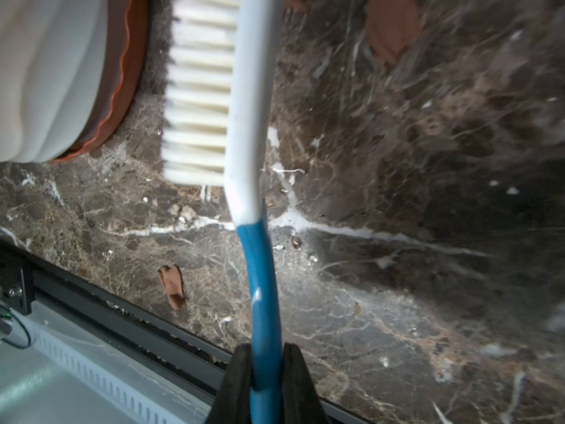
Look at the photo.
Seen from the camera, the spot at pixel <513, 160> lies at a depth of five inches.
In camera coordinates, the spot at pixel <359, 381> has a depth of six inches.
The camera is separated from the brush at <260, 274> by three inches.
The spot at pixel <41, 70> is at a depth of five inches.
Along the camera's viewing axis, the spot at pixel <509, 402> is five inches out.
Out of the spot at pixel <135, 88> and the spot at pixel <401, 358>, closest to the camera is the spot at pixel <401, 358>.
